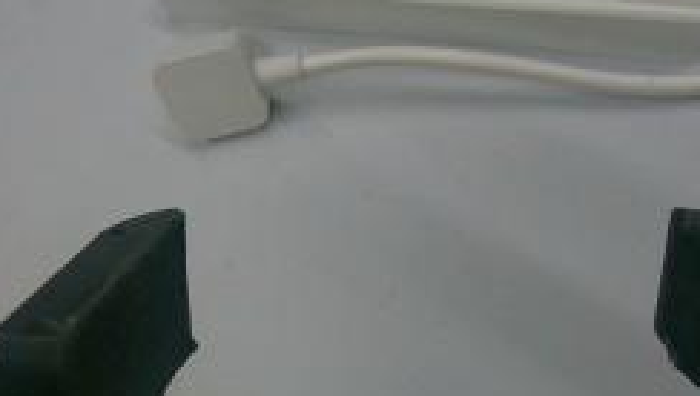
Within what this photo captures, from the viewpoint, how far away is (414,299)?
0.206 metres

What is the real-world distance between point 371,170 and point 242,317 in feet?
0.226

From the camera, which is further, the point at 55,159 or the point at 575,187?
the point at 55,159

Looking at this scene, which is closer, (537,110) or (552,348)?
(552,348)

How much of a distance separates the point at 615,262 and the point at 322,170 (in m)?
0.105

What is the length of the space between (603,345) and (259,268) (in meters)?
0.117

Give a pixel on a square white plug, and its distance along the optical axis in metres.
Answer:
(207, 87), 0.224 metres

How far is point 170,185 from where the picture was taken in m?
0.245

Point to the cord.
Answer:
(560, 76)

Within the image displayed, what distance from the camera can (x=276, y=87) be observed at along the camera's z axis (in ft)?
0.749

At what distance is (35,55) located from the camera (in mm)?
288

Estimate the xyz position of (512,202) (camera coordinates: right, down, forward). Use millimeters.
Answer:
(55, 1, 209)

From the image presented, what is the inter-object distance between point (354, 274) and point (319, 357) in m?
0.030

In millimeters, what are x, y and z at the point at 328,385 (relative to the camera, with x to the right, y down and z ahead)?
(-7, 61, 203)

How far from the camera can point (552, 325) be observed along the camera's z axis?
19.2 cm

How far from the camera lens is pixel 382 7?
0.227m

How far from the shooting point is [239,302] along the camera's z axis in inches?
8.69

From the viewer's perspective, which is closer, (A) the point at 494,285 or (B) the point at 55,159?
(A) the point at 494,285

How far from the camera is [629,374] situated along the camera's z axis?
182 mm
